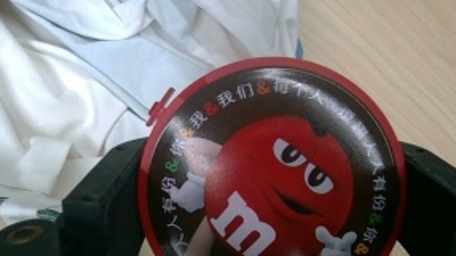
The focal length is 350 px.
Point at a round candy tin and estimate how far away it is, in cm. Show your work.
Location: (271, 190)
Opposite edges: (139, 189), (404, 189)
Size in the image = 404 - 139 = 265 px
True size ≈ 6.0 cm
Distance from the camera = focal length · true size / size in the image = 350 · 6.0 / 265 = 7.9 cm
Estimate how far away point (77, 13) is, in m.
0.283
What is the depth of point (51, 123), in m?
0.277
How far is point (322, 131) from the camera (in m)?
0.077
